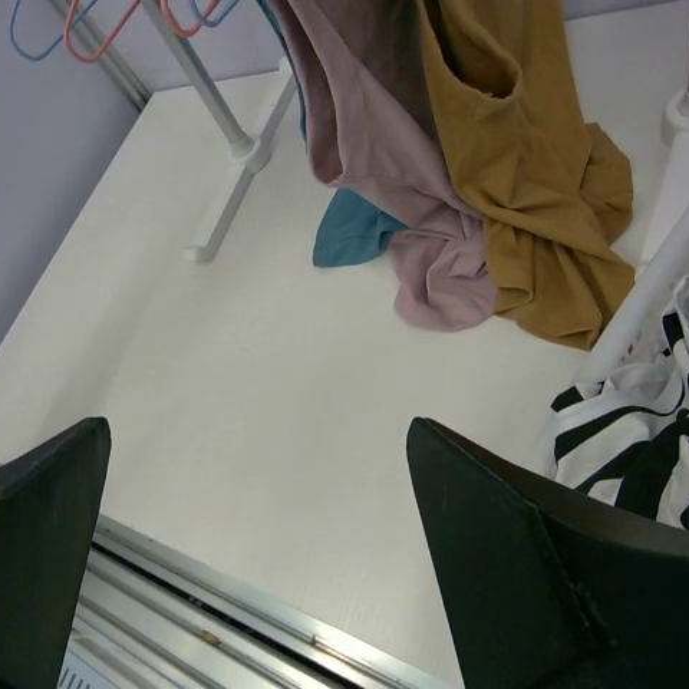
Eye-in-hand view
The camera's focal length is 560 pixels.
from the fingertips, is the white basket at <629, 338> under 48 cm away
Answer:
yes
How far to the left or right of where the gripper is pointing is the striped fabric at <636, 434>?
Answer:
right 20.5 cm
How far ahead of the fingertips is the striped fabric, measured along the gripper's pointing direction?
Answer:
7.9 cm
